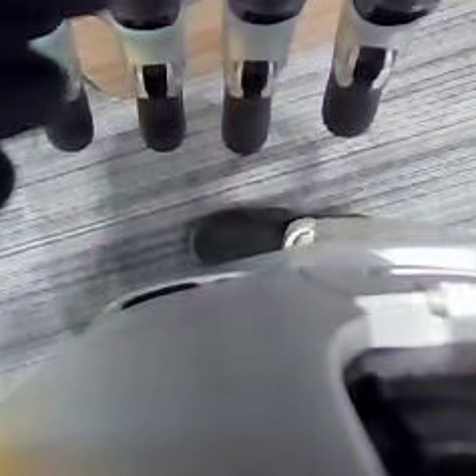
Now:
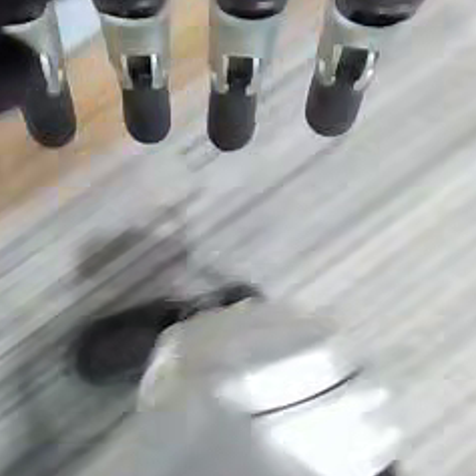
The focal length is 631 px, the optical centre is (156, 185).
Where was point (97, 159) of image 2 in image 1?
hidden
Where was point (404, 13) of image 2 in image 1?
on the gripper
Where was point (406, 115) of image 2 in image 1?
out of view
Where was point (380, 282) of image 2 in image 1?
out of view
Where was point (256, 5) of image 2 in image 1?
on the gripper
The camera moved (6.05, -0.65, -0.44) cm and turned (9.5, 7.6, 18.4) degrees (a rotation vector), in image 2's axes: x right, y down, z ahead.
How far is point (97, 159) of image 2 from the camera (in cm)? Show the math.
Match in image 1: hidden, so can't triangulate
Depth ≈ 64.4 cm
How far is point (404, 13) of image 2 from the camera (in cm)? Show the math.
Match in image 1: it moves with the camera, so can't triangulate
Depth ≈ 12.1 cm
